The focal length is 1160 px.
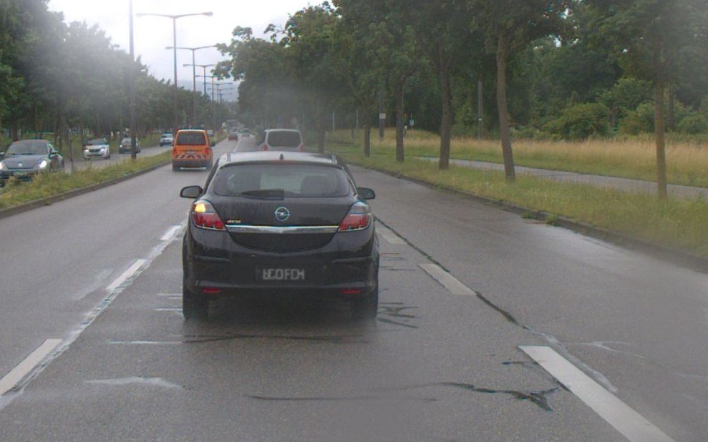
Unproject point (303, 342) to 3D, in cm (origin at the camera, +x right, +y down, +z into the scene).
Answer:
(-39, 88, 892)

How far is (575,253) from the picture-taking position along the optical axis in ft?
54.7

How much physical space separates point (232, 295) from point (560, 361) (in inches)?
99.0

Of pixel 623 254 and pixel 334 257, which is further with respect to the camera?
pixel 623 254

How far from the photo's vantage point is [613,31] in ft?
63.9

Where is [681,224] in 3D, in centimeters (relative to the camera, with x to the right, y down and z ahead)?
(497, 4, 1774)

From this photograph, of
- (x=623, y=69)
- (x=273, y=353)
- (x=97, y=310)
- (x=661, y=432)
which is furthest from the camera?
(x=623, y=69)

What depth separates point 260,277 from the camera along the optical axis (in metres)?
8.94

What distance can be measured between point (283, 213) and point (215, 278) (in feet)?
2.35

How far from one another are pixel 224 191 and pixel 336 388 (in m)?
2.23

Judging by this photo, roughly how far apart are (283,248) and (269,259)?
0.15 meters

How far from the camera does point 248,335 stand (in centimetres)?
891

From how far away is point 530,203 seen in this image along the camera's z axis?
84.9ft

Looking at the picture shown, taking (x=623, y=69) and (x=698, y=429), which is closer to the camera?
(x=698, y=429)

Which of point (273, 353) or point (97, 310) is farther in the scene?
point (97, 310)

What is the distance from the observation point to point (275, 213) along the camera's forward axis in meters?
8.91

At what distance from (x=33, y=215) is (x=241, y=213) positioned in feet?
49.7

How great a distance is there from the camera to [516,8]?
3070 centimetres

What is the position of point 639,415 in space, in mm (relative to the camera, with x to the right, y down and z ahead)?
(1635, 1059, 6771)

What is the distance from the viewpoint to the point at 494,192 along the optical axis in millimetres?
29988

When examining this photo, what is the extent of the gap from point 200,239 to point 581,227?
42.4 feet

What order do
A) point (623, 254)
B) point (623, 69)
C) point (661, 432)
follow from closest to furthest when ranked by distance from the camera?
point (661, 432) < point (623, 254) < point (623, 69)

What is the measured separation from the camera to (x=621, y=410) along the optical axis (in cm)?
695
